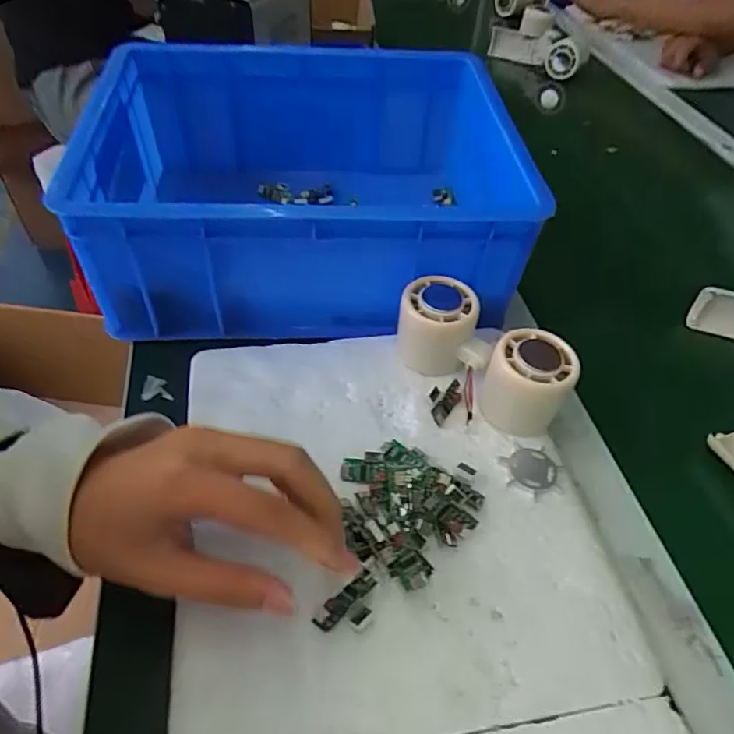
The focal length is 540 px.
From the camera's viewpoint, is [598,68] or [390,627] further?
[598,68]

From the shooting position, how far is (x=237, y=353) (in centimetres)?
42.0

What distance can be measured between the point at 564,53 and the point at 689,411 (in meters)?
0.63

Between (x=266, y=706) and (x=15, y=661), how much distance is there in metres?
0.38

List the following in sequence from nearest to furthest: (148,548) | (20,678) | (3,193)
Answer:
(148,548), (20,678), (3,193)

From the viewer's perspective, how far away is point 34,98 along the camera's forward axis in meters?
0.97

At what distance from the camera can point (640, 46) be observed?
104.5cm

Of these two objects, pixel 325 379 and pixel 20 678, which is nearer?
pixel 325 379

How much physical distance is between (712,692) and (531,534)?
0.12 metres

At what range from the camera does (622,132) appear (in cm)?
110.8

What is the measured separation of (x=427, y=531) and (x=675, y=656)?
153 millimetres

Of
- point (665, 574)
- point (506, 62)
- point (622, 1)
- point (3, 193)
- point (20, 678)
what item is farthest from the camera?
point (3, 193)

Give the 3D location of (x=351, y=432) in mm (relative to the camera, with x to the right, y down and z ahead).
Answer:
(-12, 48, 392)

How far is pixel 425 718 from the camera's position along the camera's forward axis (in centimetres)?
26.7

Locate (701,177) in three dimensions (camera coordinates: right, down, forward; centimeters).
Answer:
(73.6, -41.7, 119.2)

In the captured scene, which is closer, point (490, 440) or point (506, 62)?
point (490, 440)

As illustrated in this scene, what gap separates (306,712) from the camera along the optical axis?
26.8 cm

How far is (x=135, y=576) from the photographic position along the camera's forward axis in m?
0.25

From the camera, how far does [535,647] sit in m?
0.29

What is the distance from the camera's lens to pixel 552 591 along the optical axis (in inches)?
12.23

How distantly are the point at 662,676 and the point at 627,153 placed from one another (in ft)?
3.85

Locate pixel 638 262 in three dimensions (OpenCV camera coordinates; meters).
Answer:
(0.792, -0.306, 1.581)

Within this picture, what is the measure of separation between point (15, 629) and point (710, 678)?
567mm
